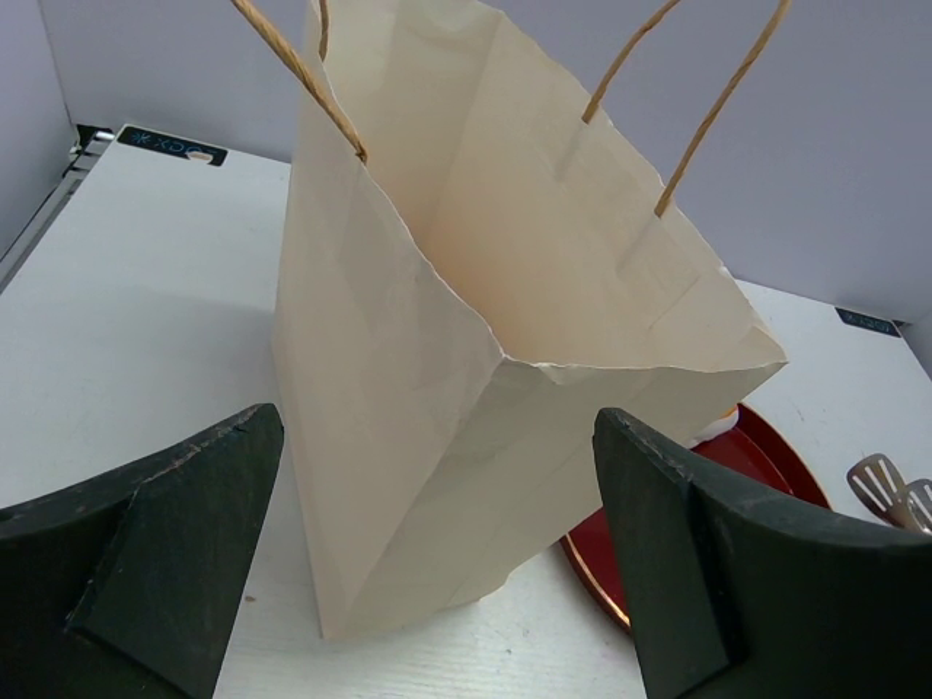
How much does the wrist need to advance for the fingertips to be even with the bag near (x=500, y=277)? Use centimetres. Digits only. 21.0
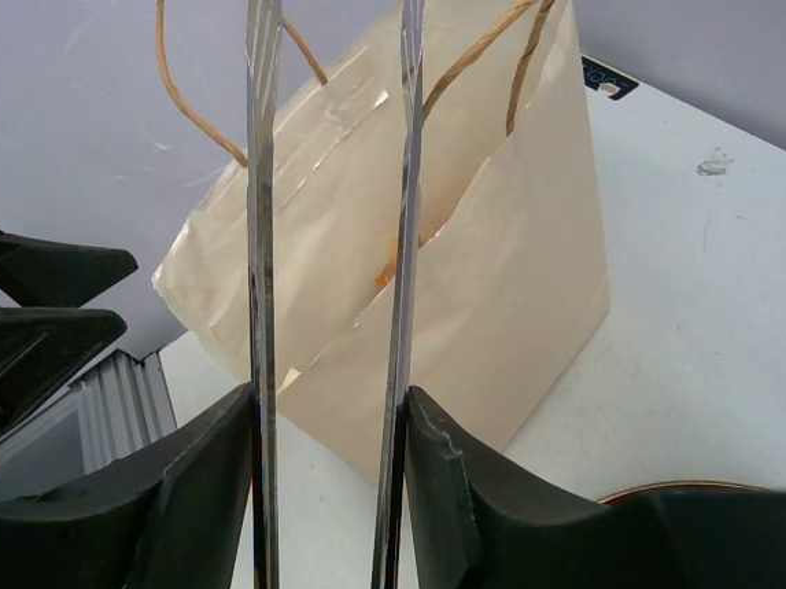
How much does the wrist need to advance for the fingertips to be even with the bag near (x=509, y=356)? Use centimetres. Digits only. 13.4
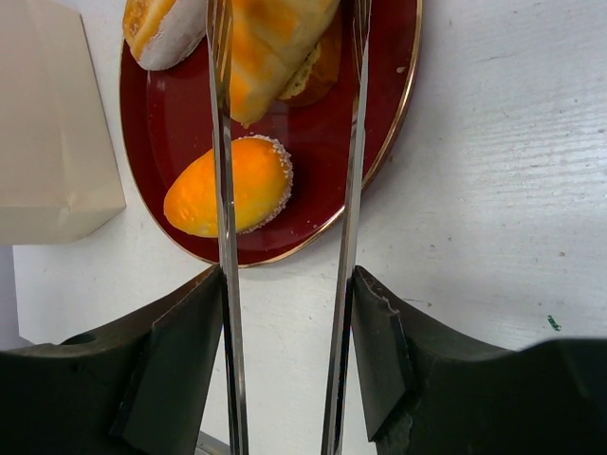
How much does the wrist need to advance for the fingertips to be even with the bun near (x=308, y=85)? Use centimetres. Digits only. 13.5
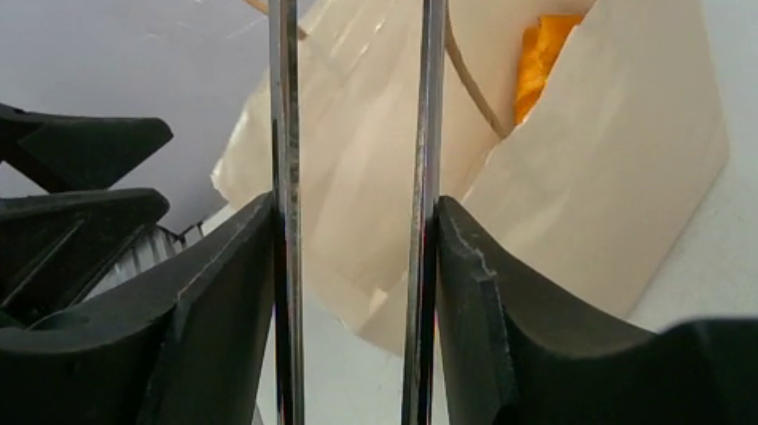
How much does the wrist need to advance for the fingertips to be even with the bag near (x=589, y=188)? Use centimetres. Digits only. 9.0
